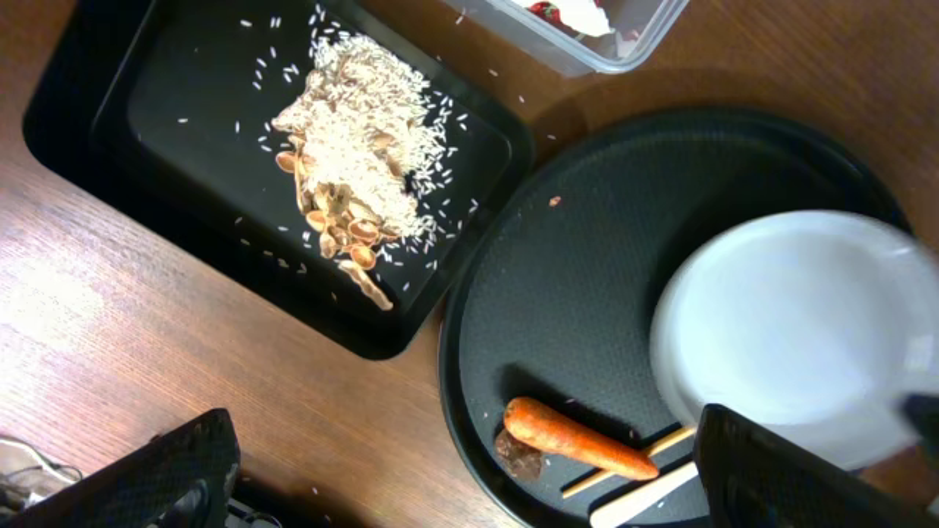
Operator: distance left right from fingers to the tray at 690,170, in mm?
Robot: 155 millimetres right
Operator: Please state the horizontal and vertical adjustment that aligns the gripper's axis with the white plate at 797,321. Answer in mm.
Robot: 244 millimetres right, 122 millimetres down
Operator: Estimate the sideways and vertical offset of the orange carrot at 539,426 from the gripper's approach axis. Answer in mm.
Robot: 50 millimetres right, 192 millimetres down
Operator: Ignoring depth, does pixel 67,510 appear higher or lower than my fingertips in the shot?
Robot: lower
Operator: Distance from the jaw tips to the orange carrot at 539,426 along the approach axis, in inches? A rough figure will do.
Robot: approx. 8 inches
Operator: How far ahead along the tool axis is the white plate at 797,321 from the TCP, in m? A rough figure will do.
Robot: approx. 0.23 metres
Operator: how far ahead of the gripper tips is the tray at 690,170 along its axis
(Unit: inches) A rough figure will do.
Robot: approx. 10 inches
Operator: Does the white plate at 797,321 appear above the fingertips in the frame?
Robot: yes
